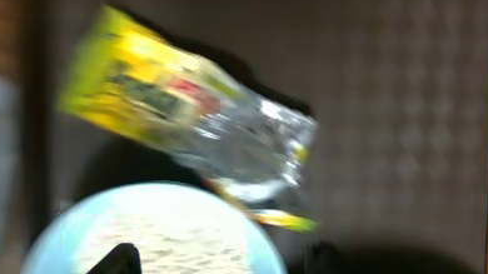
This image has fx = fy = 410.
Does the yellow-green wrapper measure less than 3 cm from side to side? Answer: No
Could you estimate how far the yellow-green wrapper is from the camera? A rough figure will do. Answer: 21 cm
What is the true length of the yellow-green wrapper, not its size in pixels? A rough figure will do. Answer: 14 cm
